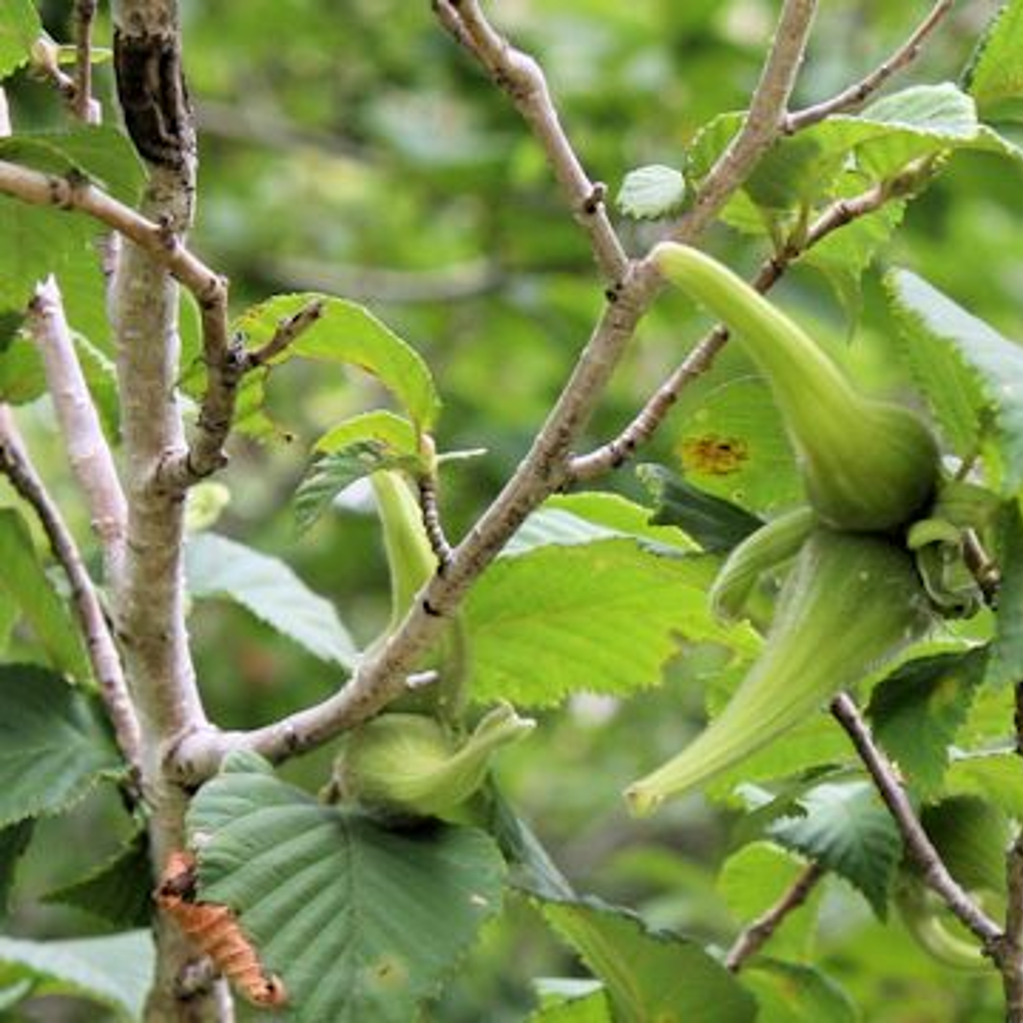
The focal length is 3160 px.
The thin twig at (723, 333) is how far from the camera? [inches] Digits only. 16.2
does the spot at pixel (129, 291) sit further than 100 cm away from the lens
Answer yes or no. No.
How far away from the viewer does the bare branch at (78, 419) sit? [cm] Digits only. 47.9
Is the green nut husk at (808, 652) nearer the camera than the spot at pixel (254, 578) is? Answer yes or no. Yes.
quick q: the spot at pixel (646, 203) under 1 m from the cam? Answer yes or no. Yes.
